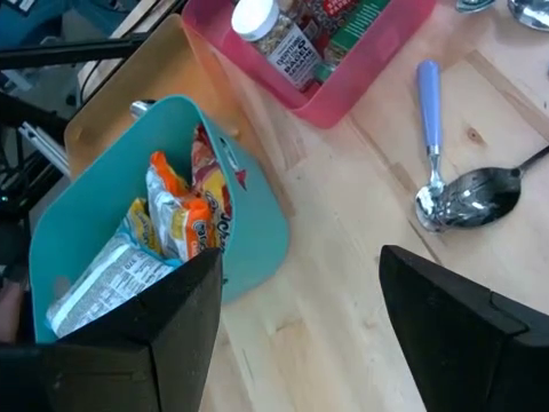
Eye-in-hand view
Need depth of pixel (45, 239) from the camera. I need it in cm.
42.7 cm.
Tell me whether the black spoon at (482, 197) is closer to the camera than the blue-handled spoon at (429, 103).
Yes.
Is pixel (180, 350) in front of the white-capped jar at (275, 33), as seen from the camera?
Yes.
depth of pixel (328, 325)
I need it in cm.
34.4 cm.
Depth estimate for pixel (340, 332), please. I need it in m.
0.337 m.
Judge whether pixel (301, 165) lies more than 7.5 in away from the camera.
Yes.
